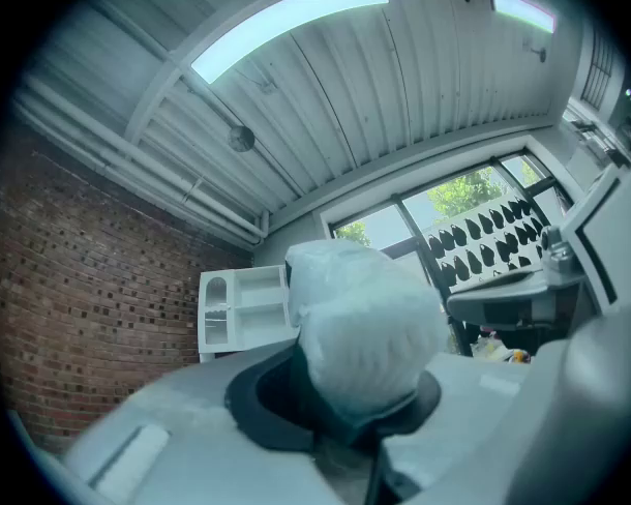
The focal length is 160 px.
1. Would you say pixel (391,240) lies more than 400 centimeters from where the camera is?
Options: Yes | No
No
2. Pixel (234,230) is how far from the camera?
Options: 95.7 centimeters | 166.5 centimeters
166.5 centimeters
3. what's the real distance pixel (420,309) to pixel (370,316)
Options: 2.7 centimeters | 5.7 centimeters | 1.2 centimeters | 0.6 centimeters
2.7 centimeters
4. From the camera's point of view, how much farther is pixel (226,294) than pixel (420,309)?
Options: 70.9 centimeters | 105.5 centimeters | 156.8 centimeters
105.5 centimeters
5. What is the direct line distance between pixel (296,116) and pixel (291,226)?
Options: 69.2 centimeters | 223.9 centimeters | 124.5 centimeters | 38.5 centimeters
124.5 centimeters
6. Estimate the distance from the camera to pixel (370,316).
Options: 6.8 centimeters | 3.8 centimeters
6.8 centimeters
